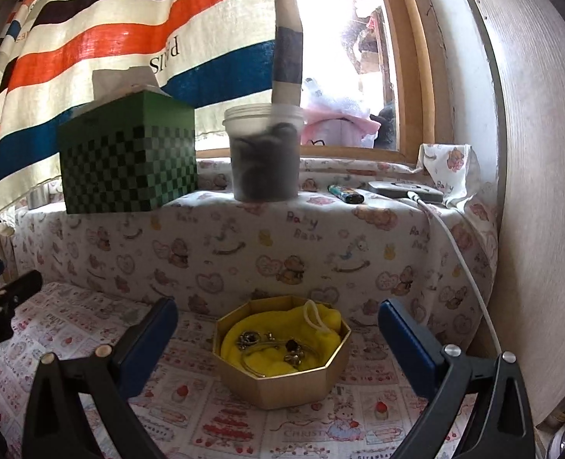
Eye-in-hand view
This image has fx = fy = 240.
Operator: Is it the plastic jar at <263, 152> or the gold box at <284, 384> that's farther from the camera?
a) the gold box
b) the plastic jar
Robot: b
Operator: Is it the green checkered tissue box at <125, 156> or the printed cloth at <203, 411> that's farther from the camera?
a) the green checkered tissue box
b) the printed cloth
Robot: a
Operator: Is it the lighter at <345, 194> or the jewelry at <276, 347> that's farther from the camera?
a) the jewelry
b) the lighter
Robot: b
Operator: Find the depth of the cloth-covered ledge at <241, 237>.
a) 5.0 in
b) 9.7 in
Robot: b
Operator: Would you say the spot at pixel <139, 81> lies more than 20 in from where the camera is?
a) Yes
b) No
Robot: b
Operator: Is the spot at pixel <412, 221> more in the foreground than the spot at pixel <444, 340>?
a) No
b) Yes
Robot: b
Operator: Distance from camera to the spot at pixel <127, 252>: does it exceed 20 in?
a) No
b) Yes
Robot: a
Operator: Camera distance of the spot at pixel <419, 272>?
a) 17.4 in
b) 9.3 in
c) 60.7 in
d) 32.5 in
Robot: b
